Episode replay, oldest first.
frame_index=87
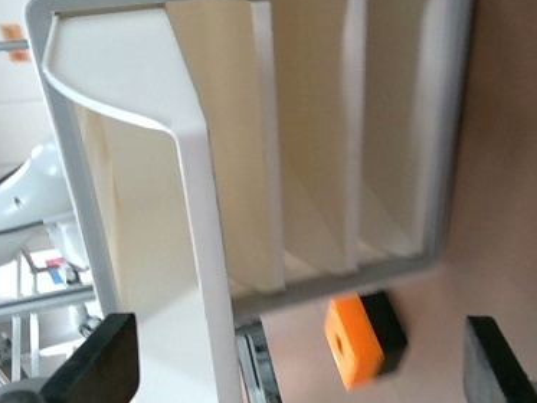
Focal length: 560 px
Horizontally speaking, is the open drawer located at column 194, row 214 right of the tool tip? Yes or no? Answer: no
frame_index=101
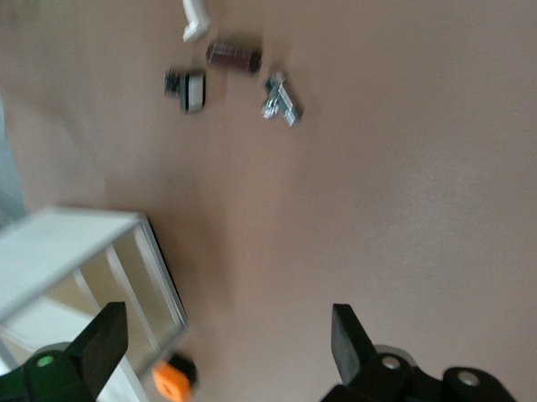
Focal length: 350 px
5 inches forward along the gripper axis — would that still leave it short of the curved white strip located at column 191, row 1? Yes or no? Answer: yes
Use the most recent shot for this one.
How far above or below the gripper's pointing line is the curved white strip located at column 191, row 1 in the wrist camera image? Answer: up: 10.2 inches
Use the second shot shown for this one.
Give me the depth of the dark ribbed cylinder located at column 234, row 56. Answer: 15.7 inches
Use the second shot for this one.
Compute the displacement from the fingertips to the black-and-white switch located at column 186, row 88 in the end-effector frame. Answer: left: 2.9 inches, then up: 6.6 inches, then forward: 11.8 inches
